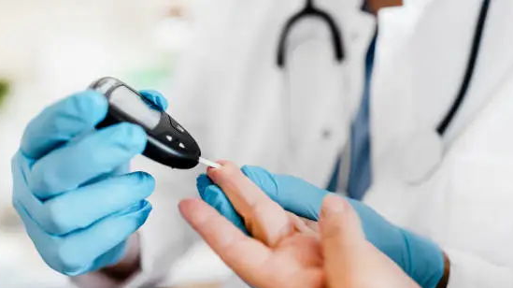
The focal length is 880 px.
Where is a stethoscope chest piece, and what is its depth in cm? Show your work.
Pixel: (420, 157)
Edges: (405, 181), (435, 132)
Size in the image = sqrt((435 - 405)**2 + (181 - 132)**2) = 57 px
Physical size ~ 4.7 cm
Depth = focal length * physical size / size in the image = 880 * 4.7 / 57 = 72.6 cm
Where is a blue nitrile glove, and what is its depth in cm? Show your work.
Pixel: (309, 208)
Edges: (201, 176), (444, 264)
Size in the image = sqrt((444 - 201)**2 + (264 - 176)**2) = 258 px
Physical size ~ 18.1 cm
Depth = focal length * physical size / size in the image = 880 * 18.1 / 258 = 61.7 cm
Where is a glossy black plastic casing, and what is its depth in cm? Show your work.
Pixel: (158, 136)
Edges: (92, 83), (196, 164)
Size in the image = sqrt((196 - 92)**2 + (164 - 83)**2) = 132 px
Physical size ~ 8.7 cm
Depth = focal length * physical size / size in the image = 880 * 8.7 / 132 = 58.0 cm
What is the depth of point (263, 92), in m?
0.886
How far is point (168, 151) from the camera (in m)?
0.577
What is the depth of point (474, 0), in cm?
71.0
